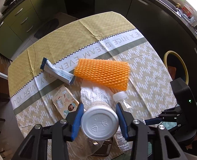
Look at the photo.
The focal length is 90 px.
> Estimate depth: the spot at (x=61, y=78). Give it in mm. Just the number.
215
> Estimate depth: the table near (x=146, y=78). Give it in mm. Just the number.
249
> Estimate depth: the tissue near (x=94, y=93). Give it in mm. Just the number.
198
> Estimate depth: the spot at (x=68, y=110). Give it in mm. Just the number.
194
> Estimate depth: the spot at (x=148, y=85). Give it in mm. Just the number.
244
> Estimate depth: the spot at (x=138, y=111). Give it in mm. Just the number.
223
